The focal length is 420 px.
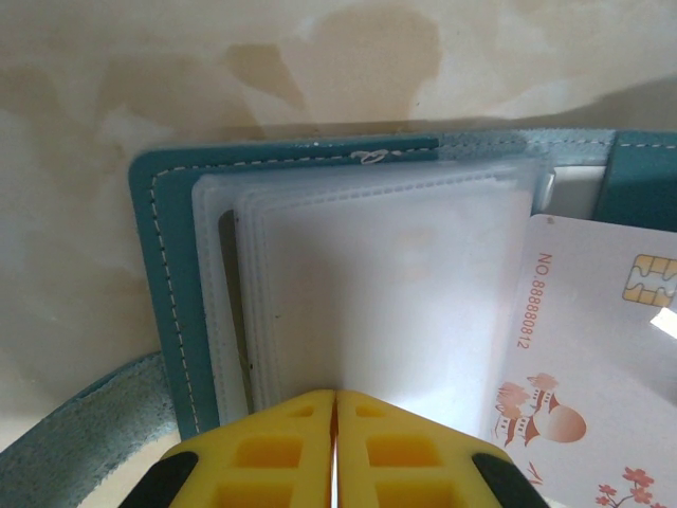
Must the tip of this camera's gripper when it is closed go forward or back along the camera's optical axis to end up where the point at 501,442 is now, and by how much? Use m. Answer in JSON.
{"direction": "forward", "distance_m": 0.020}

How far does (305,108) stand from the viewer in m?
0.076

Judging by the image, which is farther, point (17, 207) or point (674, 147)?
point (674, 147)

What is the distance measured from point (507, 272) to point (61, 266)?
8.9cm

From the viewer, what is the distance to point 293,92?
74mm

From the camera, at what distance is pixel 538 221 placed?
0.090 m

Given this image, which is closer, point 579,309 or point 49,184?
point 49,184

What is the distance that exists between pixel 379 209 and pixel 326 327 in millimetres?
25

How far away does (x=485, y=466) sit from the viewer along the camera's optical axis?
0.061 m

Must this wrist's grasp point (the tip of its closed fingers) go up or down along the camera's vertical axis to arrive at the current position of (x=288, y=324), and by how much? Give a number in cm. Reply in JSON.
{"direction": "up", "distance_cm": 2.2}

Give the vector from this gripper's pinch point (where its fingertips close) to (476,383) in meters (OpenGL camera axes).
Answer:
(0.035, 0.003, -0.009)

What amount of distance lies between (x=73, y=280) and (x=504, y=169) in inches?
3.30

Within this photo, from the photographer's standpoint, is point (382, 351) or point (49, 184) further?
point (382, 351)

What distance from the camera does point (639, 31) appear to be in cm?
9.0

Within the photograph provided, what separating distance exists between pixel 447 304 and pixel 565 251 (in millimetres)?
29

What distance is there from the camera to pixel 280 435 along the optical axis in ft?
0.236

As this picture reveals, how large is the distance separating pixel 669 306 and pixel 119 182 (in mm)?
112

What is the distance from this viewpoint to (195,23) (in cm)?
6.5

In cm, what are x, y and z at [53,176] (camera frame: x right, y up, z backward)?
(-4.6, 1.3, -6.8)

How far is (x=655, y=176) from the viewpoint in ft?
0.303

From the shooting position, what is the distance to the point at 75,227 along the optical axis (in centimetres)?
7.2

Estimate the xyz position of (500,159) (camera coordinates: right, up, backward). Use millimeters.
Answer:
(35, 20, -85)

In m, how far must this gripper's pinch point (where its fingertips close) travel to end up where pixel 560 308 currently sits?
0.057

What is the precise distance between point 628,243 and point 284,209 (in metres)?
0.073

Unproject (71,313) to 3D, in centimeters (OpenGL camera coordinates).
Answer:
(-4.9, -1.1, -7.8)
